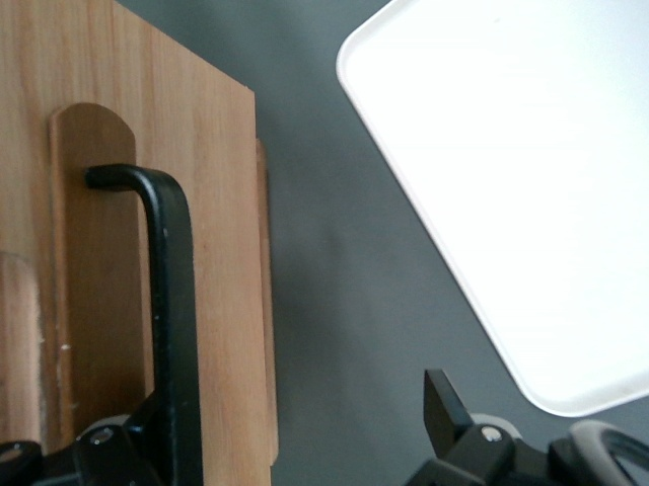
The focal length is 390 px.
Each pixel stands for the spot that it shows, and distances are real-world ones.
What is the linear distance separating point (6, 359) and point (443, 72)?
360 mm

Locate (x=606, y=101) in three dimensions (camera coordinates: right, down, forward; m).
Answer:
(0.220, -0.113, 0.306)

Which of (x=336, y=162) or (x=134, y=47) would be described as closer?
(x=134, y=47)

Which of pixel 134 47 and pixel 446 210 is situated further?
pixel 446 210

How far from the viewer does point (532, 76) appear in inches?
12.75

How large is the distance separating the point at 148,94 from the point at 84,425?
0.428 ft

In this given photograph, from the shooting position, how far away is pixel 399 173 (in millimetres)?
365

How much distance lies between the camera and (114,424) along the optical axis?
105mm

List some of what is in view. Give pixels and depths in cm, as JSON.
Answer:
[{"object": "tray", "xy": [527, 192], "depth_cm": 32.8}, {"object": "handle", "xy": [170, 304], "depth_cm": 11.5}]

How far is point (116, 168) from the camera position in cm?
12.6

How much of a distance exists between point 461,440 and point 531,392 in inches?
11.31

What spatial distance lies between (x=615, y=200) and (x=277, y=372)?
1.148ft

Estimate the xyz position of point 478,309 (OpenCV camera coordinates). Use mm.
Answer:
(132, 58, 345)

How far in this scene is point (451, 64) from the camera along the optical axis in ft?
1.14

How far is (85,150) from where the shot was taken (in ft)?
0.44

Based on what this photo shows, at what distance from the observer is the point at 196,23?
1.455 ft

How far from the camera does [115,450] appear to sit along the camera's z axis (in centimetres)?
9.3

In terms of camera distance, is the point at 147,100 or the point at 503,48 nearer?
the point at 147,100
